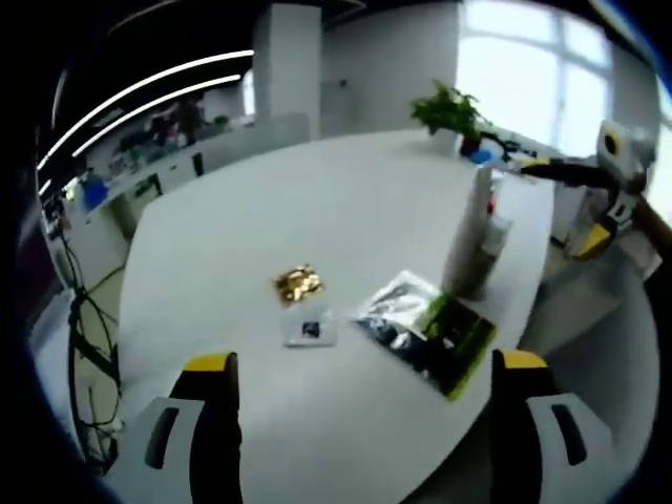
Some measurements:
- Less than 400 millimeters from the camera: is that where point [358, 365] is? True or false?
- True
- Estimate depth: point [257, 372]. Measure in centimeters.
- 20.5 centimeters
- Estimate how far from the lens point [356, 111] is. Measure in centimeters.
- 256.8 centimeters
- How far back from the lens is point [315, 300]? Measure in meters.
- 0.285 meters
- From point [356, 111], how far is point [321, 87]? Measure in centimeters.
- 79.4 centimeters
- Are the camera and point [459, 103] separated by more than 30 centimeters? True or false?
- True
